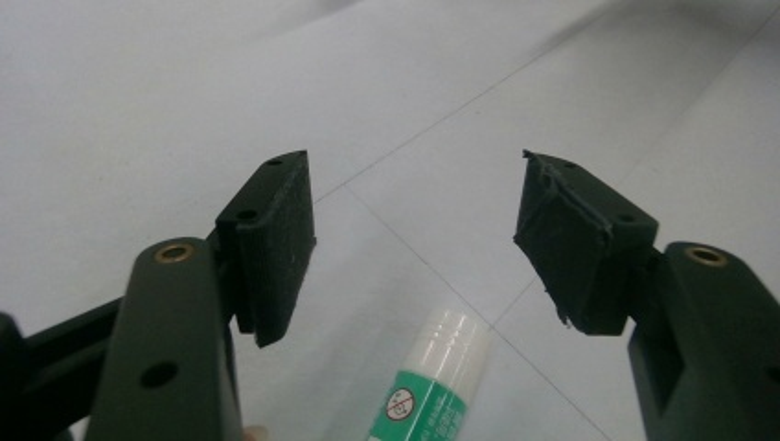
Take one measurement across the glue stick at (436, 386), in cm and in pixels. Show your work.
Actual size: about 2.4 cm
Edge pixels: (401, 369), (469, 402)
Size in the image = sqrt((469 - 401)^2 + (402 - 369)^2) = 76 px
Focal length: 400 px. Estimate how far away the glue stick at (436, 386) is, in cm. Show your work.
Distance = focal length * actual size / size in the image = 400 * 2.4 / 76 = 12.6 cm
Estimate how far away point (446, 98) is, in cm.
23.3
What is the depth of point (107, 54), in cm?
21.6
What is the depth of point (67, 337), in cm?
6.9
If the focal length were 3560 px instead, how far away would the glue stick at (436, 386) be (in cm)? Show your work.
Distance = focal length * actual size / size in the image = 3560 * 2.4 / 76 = 112.4 cm
